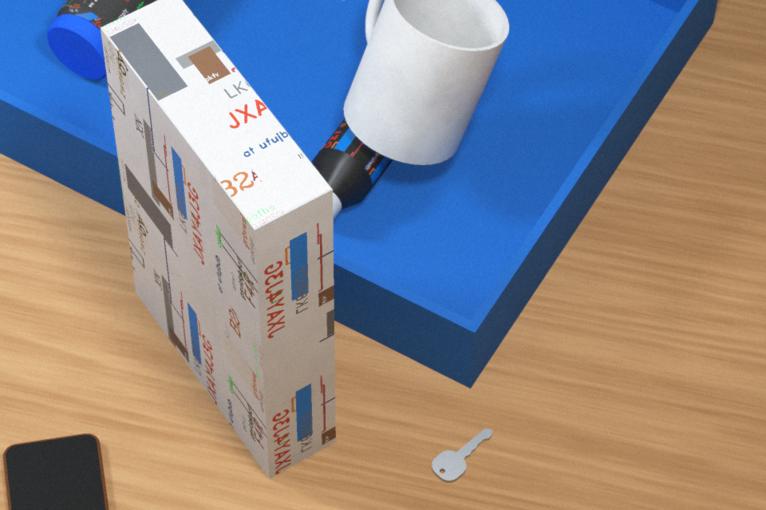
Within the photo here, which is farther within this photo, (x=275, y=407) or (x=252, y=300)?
(x=275, y=407)

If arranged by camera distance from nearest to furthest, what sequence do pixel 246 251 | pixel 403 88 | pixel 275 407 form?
pixel 246 251 → pixel 275 407 → pixel 403 88

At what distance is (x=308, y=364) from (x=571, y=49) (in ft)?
1.437

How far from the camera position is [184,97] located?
151.1 cm

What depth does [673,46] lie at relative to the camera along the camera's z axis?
185.7 cm

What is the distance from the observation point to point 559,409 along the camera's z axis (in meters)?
1.743

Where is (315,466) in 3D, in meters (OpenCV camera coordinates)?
(-0.048, 0.150, 1.714)

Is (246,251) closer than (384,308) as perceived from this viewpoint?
Yes

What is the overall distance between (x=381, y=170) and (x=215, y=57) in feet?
1.051

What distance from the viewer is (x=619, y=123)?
5.925ft

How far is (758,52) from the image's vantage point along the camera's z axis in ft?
6.337

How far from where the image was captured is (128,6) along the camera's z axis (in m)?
1.871

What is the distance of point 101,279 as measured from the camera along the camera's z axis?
1.803m

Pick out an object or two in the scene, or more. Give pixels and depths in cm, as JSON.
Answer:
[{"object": "jar", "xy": [84, 33], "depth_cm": 185.0}, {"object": "key", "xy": [456, 460], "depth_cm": 171.4}]

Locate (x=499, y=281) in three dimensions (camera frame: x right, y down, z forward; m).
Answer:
(0.082, 0.019, 1.714)

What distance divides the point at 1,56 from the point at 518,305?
0.468 meters

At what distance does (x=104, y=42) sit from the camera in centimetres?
155.0

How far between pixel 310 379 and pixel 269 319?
104mm
